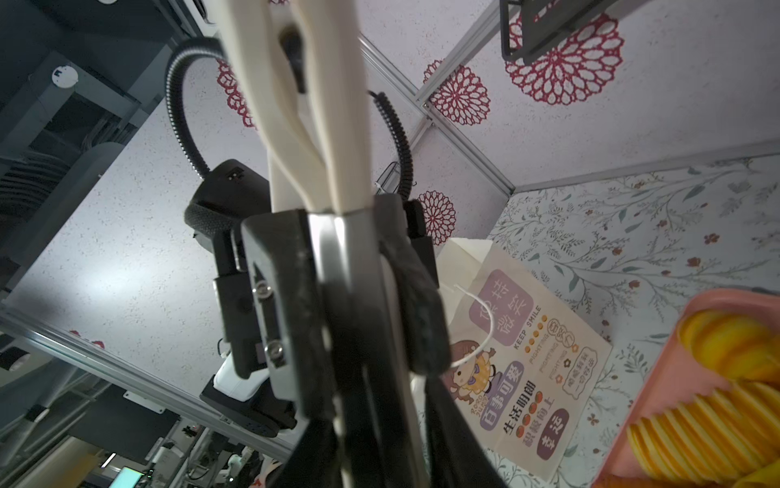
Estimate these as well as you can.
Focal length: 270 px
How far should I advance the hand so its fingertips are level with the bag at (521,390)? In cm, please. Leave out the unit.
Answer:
17.9
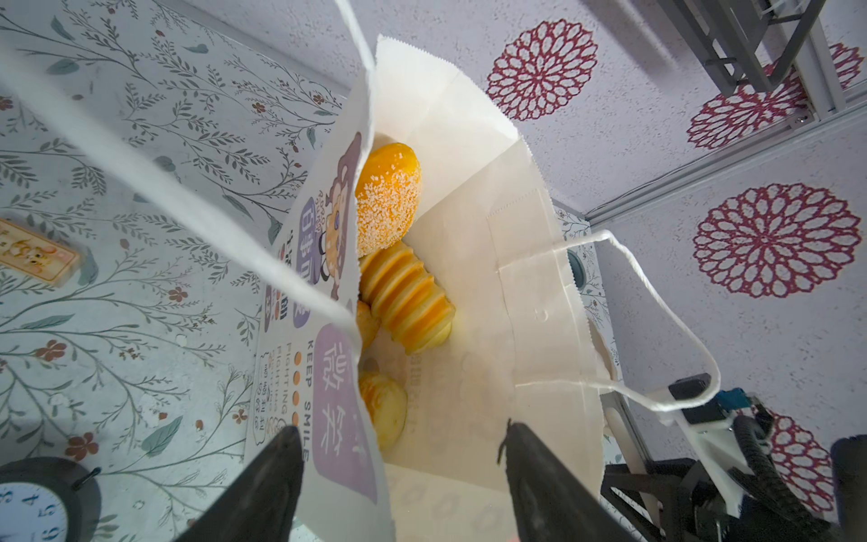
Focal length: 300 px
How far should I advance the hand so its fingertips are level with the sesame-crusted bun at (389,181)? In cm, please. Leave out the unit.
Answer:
14.0
